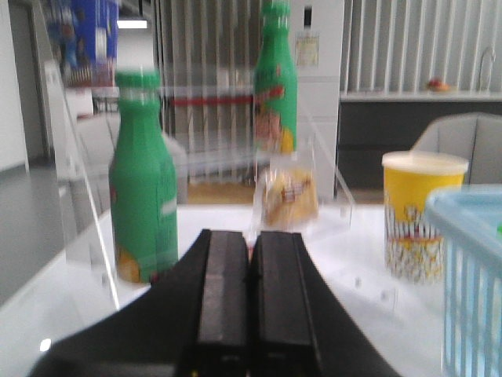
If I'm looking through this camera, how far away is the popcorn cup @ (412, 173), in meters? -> 0.554m.
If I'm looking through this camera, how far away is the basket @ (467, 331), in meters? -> 0.350m.
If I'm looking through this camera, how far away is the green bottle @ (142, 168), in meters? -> 0.370m.
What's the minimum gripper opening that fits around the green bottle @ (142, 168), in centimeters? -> 6.3cm.
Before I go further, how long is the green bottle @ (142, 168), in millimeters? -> 203mm.
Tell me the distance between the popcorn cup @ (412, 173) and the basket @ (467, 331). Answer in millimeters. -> 251mm.
